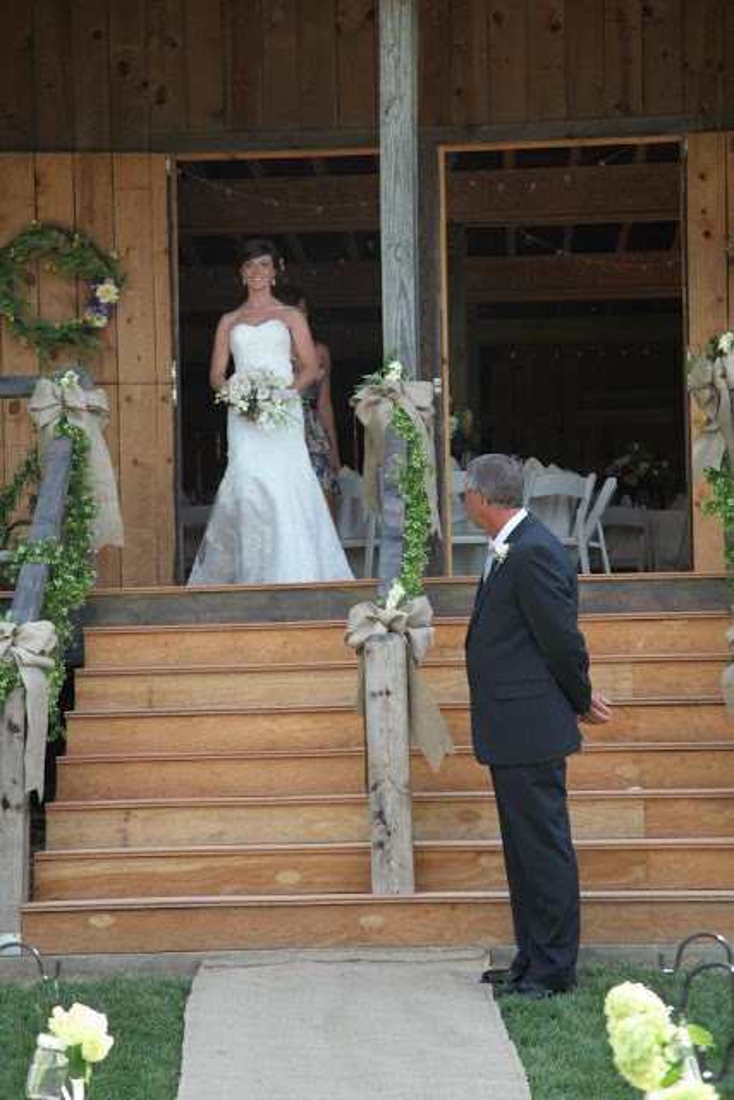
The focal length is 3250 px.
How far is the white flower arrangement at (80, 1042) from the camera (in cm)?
487.9
